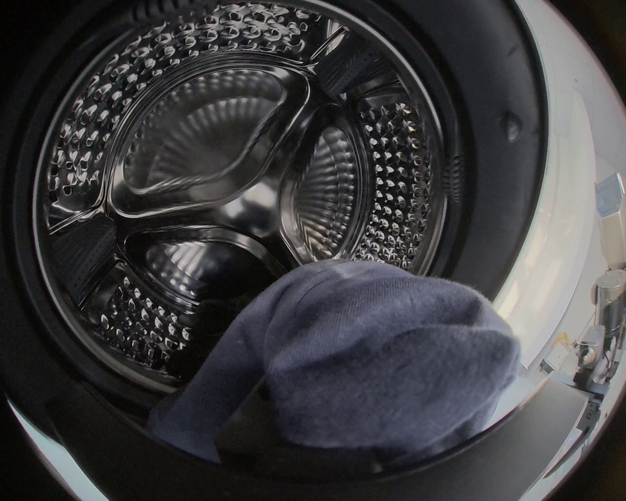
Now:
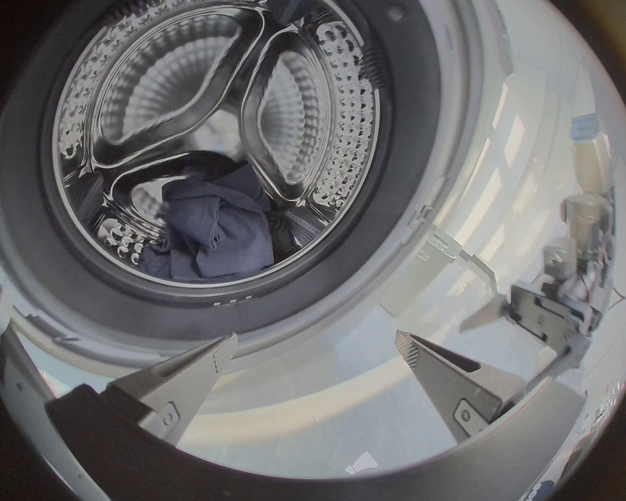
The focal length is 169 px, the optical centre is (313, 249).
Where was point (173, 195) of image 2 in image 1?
moved
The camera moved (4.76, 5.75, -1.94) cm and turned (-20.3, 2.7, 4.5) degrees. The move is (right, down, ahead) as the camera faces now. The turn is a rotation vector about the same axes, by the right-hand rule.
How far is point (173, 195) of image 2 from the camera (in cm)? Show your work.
Same point in image 1: it moved, so can't triangulate
Depth ≈ 18.3 cm
